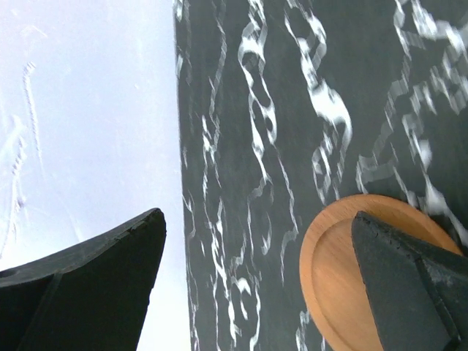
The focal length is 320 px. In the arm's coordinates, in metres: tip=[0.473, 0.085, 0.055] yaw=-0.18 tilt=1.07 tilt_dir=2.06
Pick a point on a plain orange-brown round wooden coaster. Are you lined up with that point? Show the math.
Plain orange-brown round wooden coaster: pixel (330, 279)
Going straight down, the gripper lands at: (318, 204)
Offset right in the image ≈ 0.017 m
Offset up in the image ≈ -0.037 m
Image right, in the arm's axes = (cos(yaw), sin(yaw)) = (cos(-0.18), sin(-0.18)) = (0.984, -0.179)
Image up, in the arm's axes = (-sin(yaw), cos(yaw)) = (0.179, 0.984)
Move = offset right × image right + offset up × image up = 0.017 × (0.984, -0.179) + (-0.037) × (0.179, 0.984) = (0.010, -0.039) m
Goal = tip + move = (0.473, 0.085) + (0.010, -0.039) = (0.483, 0.046) m
Length of the move = √(0.010² + (-0.039)²) = 0.040 m
Lined up (within 0.02 m)? 0.040 ≥ 0.02, so no
